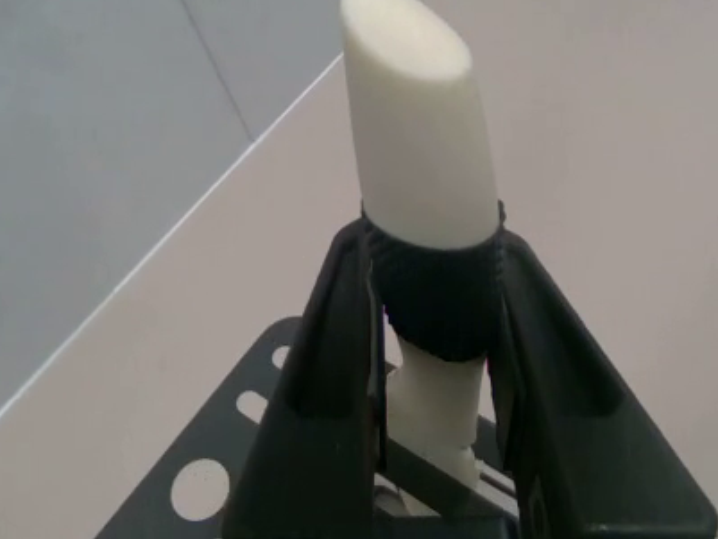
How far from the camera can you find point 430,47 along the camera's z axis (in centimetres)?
7.5

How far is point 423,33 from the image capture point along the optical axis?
0.075 meters

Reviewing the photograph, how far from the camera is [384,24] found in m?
0.074

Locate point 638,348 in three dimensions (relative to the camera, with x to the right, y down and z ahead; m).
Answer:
(0.194, 0.055, 0.399)

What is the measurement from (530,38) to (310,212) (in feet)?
1.094

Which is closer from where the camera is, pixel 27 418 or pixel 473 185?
pixel 473 185

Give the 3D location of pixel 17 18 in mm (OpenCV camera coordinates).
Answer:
(-241, -178, 427)

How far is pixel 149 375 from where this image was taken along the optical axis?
1.619 feet

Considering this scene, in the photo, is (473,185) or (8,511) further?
(8,511)

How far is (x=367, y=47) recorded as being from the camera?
2.90 inches

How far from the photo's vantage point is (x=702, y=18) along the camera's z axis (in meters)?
0.617

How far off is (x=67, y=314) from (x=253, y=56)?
1.010 ft

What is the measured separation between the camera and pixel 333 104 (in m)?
0.663

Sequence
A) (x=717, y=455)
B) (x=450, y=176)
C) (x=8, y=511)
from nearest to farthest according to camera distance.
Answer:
(x=450, y=176)
(x=717, y=455)
(x=8, y=511)

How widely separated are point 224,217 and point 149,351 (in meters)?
0.154

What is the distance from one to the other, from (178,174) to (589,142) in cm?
39.3

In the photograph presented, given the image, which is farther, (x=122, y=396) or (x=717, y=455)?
(x=122, y=396)

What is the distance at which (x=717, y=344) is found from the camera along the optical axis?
387mm

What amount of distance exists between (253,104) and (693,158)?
0.430 metres

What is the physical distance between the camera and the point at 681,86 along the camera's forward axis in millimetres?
556

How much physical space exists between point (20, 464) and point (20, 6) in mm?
344

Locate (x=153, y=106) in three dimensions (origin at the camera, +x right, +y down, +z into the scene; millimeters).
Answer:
(-183, -146, 536)

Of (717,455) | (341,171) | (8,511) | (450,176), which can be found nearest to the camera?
(450,176)
